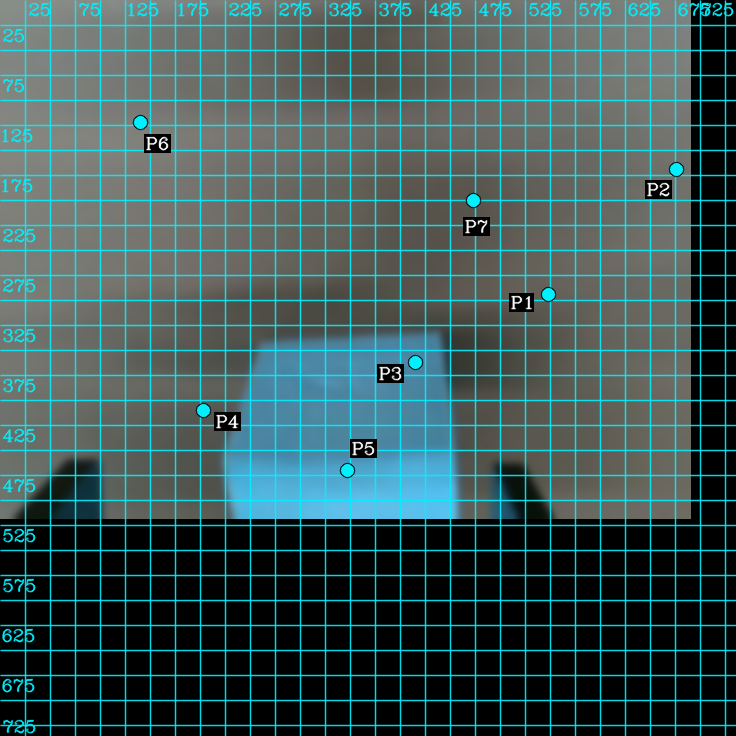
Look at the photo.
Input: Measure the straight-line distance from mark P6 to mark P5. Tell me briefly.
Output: The real-world distance between mark P6 and mark P5 is approximately 12.1 centimetres.
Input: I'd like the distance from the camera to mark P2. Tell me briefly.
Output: The distance from the camera to mark P2 is 20.2 centimetres.
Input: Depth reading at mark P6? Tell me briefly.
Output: From where the picture was taken, mark P6 is about 20.4 centimetres away.
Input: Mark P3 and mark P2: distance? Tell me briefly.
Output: The 3D distance between mark P3 and mark P2 comes to 10.1 centimetres.
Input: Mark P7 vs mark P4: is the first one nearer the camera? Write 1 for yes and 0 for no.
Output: 1
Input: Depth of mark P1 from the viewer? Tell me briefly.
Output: The z-distance from the camera to mark P1 is 22.2 centimetres.
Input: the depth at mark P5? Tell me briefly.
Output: Mark P5 lies at roughly 17.7 centimetres from the camera.
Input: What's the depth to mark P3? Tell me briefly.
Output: Looking through the camera, mark P3 is about 21.6 centimetres away.
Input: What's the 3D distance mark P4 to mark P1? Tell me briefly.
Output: distance from mark P4 to mark P1 is roughly 13.1 centimetres
